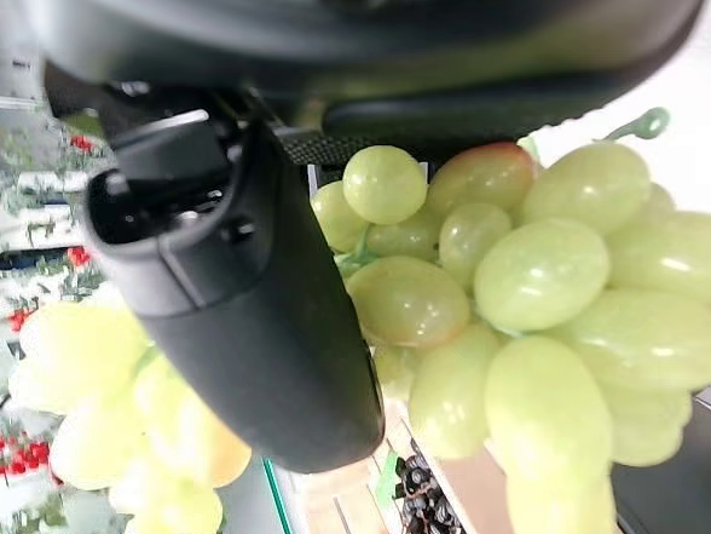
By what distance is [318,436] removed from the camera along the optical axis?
0.08 metres

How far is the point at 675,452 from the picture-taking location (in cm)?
37.9

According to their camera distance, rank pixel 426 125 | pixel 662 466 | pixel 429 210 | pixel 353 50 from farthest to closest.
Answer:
1. pixel 662 466
2. pixel 429 210
3. pixel 426 125
4. pixel 353 50

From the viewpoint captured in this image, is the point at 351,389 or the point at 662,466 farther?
the point at 662,466

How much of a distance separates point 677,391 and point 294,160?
102mm

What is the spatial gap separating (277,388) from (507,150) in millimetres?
79

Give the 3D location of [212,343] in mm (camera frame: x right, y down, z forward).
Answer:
(-25, 13, 61)

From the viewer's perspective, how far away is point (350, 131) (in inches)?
2.72

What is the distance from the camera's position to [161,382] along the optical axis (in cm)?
8.6

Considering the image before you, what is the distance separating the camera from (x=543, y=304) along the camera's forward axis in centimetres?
7.9

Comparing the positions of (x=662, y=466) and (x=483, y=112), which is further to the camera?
(x=662, y=466)

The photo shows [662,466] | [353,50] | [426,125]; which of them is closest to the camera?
[353,50]

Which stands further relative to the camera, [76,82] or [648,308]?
[648,308]

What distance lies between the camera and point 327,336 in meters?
0.07

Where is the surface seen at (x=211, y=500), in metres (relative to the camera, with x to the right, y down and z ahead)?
(-0.037, 0.059, 0.089)

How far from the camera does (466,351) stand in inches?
3.43

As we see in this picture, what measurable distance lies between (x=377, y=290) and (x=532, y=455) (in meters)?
0.05

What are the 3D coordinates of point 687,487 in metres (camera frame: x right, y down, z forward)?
(0.325, 0.216, 0.352)

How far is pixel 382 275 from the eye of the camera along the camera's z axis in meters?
0.09

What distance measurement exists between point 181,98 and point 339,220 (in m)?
0.06

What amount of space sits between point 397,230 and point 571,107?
51 mm

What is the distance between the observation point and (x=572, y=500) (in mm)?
70
